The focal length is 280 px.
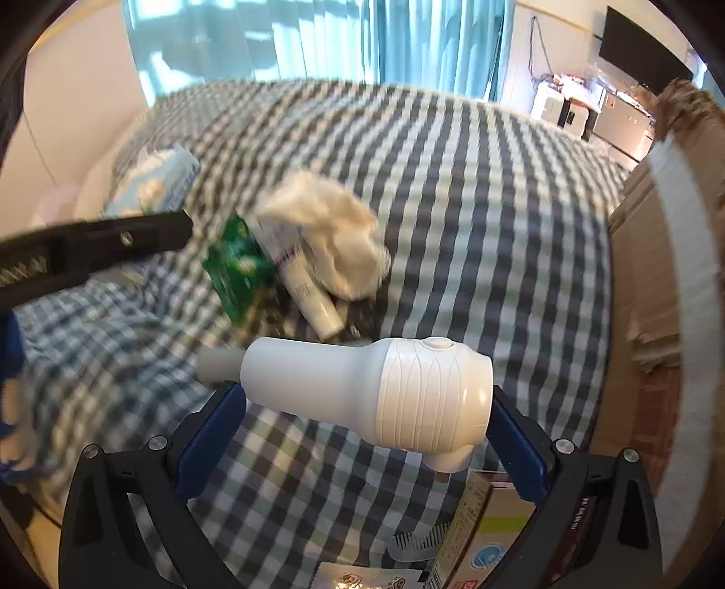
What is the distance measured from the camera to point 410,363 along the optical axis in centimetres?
9.0

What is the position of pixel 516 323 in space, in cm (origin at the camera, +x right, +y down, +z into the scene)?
(10.0, 1.2, 16.1)

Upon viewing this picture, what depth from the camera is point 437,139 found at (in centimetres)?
22.5

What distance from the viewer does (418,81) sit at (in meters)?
1.503

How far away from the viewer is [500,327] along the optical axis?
6.50 inches

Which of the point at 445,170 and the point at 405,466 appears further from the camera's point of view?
the point at 445,170

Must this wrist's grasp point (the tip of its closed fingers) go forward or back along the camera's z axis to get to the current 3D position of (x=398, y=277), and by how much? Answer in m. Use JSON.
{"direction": "forward", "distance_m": 0.064}

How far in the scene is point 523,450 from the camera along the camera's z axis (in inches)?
2.70

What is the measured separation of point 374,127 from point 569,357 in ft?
0.865

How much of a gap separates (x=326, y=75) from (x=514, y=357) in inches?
64.52

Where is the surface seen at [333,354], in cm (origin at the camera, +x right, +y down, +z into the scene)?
(-1.1, 1.9, 10.6)

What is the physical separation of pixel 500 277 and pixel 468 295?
0.083 feet

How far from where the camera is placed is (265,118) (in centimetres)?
26.4

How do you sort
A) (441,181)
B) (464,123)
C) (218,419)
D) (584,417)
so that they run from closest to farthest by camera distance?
(218,419) → (584,417) → (441,181) → (464,123)

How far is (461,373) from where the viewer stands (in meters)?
0.087

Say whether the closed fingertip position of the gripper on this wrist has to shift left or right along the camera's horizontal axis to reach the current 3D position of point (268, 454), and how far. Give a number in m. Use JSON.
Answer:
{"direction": "left", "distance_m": 0.054}

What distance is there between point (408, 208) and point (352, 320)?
9.3cm

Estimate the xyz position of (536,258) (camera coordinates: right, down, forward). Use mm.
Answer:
(120, -31, 164)

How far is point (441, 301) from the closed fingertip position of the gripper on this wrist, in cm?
8.4

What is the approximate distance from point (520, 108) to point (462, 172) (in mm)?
1882

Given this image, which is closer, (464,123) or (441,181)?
(441,181)

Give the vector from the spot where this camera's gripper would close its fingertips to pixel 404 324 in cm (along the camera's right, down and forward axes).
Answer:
(2.8, -2.3, 5.9)

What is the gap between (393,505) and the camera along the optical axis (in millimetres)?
135

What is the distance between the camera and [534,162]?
0.197 meters

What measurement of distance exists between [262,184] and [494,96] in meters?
1.950

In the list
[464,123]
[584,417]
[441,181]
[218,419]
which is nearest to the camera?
[218,419]
